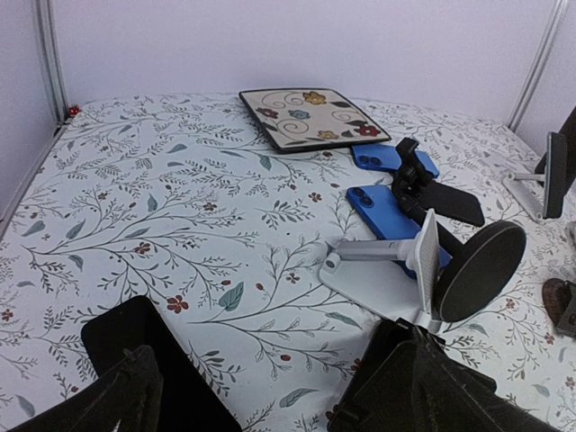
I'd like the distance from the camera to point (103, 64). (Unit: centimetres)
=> 47.6 cm
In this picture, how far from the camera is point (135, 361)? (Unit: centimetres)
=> 8.1 cm
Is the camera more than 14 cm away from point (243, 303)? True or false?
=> True
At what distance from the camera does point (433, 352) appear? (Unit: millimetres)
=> 84 mm
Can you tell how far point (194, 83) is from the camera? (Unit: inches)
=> 21.9 in
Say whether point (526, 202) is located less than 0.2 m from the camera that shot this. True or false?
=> False
